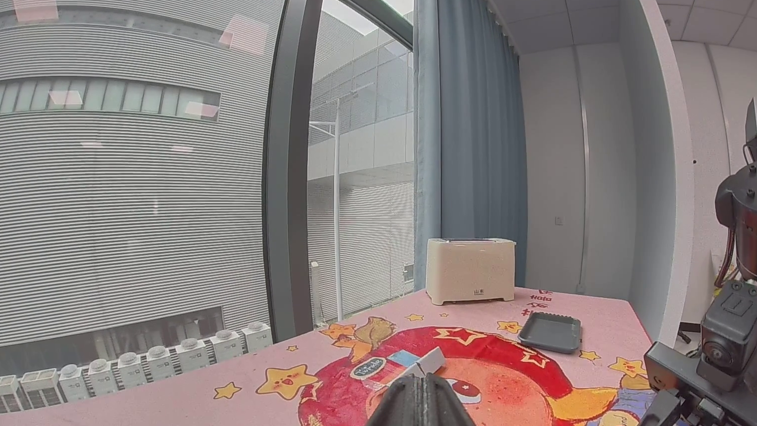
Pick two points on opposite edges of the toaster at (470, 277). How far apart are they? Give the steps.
Physical size ≈ 15.5 cm
Edge pixels: (470, 240), (470, 300)
Apparent size = 300 - 240 = 60 px
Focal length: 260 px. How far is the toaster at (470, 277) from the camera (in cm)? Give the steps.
Depth = focal length × physical size / apparent size = 260 × 15.5 / 60 = 67.2 cm
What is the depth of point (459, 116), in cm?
111.8
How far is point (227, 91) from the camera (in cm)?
61.6
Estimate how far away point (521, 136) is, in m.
2.449
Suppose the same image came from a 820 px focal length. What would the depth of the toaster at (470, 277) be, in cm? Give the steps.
Depth = focal length × physical size / apparent size = 820 × 15.5 / 60 = 211.8 cm
